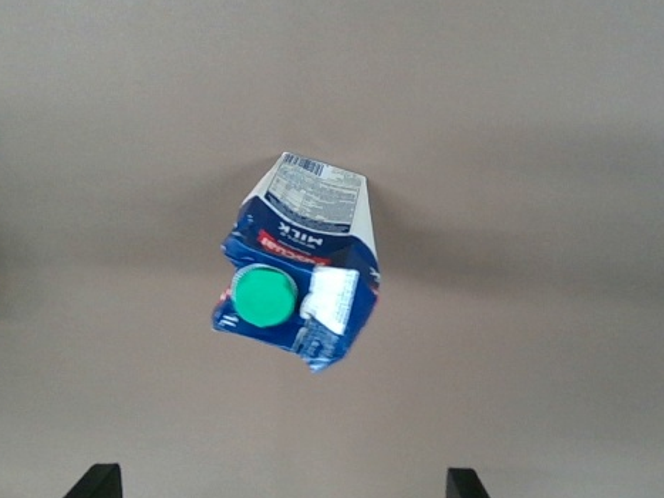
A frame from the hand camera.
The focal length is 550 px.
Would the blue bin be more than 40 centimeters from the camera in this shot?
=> This image doesn't seem to have a blue bin in it.
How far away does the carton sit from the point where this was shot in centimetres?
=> 28.4 centimeters
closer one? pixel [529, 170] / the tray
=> I'd need a view that shows the tray, and this one doesn't.
